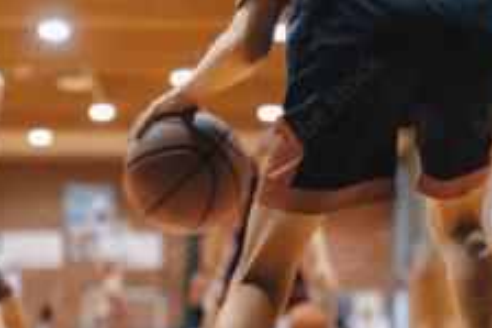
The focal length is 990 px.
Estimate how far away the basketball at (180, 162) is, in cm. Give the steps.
Endpoints: (123, 173), (253, 173)
Actual span ≈ 27.8 cm
Span in the image = 253 − 123 = 130 px
Depth = focal length × actual span / span in the image = 990 × 27.8 / 130 = 211.7 cm
